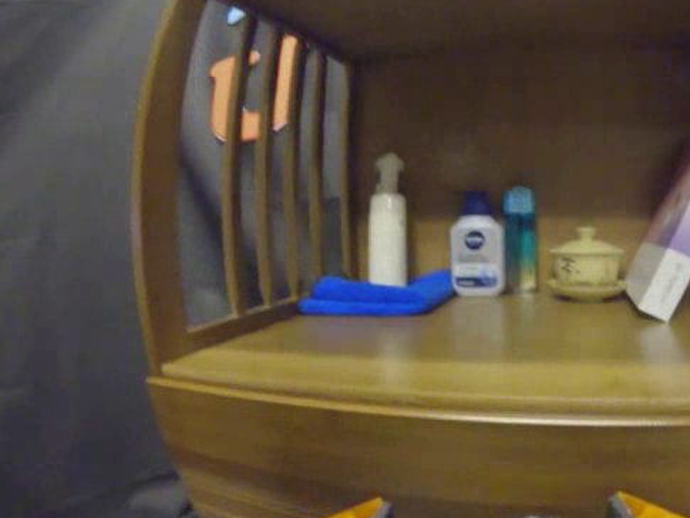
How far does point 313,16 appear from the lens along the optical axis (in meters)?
0.442

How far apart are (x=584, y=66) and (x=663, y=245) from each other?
300 mm

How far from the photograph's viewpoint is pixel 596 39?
437mm

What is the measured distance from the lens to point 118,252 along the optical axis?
1.050 metres

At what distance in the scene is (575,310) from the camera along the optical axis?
0.383m

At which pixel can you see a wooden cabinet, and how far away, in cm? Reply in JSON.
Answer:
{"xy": [559, 473], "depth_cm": 17.6}

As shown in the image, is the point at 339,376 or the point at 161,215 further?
the point at 161,215

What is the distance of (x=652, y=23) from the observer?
1.185 ft

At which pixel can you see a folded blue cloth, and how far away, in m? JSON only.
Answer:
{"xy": [376, 296], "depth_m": 0.447}

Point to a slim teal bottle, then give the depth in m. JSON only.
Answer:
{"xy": [521, 238], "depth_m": 0.491}

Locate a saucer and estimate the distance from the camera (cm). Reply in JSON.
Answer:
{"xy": [586, 295], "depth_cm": 41.1}

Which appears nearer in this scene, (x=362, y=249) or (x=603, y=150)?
(x=603, y=150)

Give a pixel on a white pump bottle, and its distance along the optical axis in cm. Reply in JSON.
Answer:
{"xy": [387, 219], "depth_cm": 54.3}

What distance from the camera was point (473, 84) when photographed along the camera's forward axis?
1.738 ft

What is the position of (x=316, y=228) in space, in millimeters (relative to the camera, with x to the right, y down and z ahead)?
(-34, -40, 531)

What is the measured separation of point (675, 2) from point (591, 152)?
24.1 centimetres

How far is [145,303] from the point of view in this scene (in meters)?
0.311

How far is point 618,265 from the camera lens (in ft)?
1.346

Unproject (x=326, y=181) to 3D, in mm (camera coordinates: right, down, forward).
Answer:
(-28, -113, 582)

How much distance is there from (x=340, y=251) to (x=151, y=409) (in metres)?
0.807

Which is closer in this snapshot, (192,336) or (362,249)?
(192,336)

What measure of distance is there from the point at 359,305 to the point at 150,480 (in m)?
1.004
